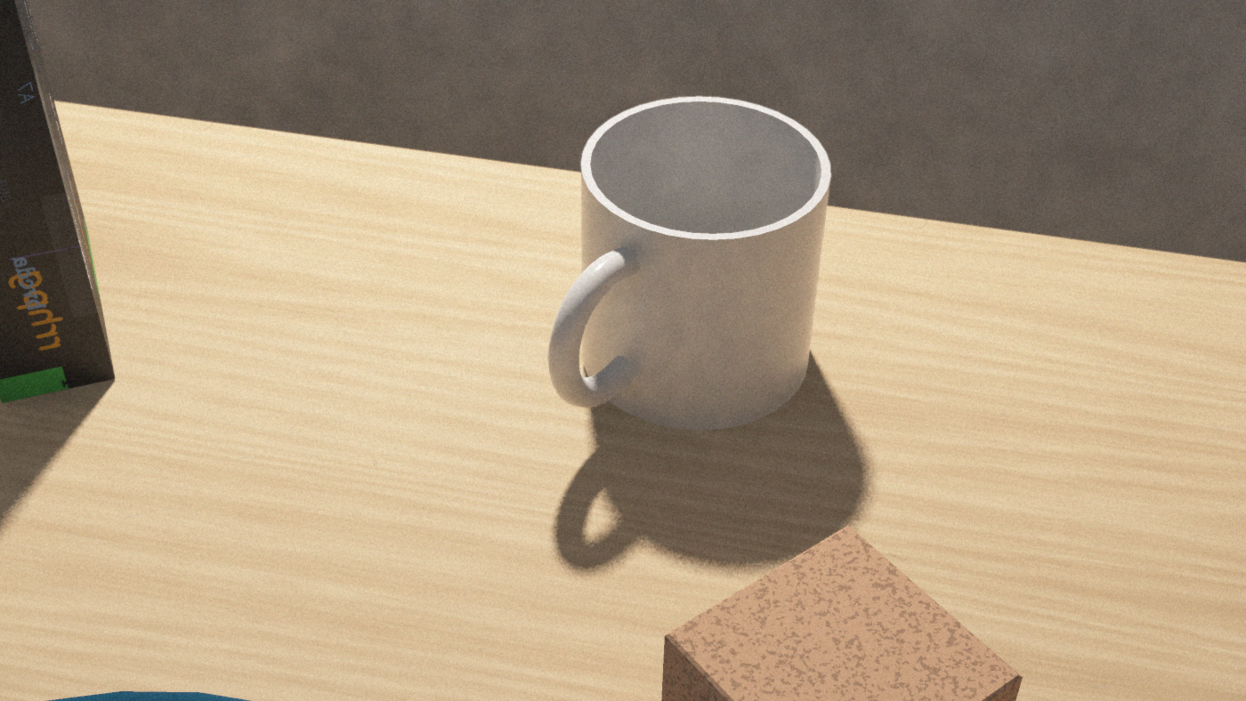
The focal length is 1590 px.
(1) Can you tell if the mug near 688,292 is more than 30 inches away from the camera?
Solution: No.
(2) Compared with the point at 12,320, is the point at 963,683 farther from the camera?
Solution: No.
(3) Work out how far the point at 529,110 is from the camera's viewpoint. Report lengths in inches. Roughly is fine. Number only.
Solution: 39
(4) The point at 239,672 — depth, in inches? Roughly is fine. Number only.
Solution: 18
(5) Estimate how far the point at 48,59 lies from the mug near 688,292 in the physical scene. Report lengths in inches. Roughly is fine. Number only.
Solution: 27
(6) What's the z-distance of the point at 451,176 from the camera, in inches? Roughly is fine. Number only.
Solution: 26
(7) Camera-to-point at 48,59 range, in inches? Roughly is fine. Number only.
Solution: 41
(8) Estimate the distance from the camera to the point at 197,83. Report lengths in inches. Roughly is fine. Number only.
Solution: 41
